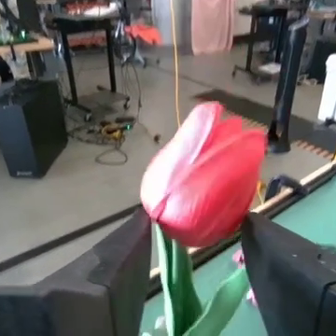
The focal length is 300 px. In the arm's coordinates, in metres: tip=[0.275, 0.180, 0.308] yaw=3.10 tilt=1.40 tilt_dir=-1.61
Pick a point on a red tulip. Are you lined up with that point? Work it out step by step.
Red tulip: pixel (205, 173)
Where the gripper would land, going straight down: (197, 223)
Error right in the picture ≈ 0.001 m
Error up in the picture ≈ -0.001 m
Picture right, in the arm's axes = (cos(yaw), sin(yaw)) = (cos(3.10), sin(3.10)) = (-0.999, 0.042)
Picture up, in the arm's axes = (-sin(yaw), cos(yaw)) = (-0.042, -0.999)
Move = error right × picture right + error up × picture up = 0.001 × (-0.999, 0.042) + (-0.001) × (-0.042, -0.999) = (-0.001, 0.001) m
Goal = tip + move = (0.275, 0.180) + (-0.001, 0.001) = (0.274, 0.181) m
Length of the move = √((-0.001)² + 0.001²) = 0.001 m
Lined up (within 0.02 m)? 0.001 < 0.02, so yes
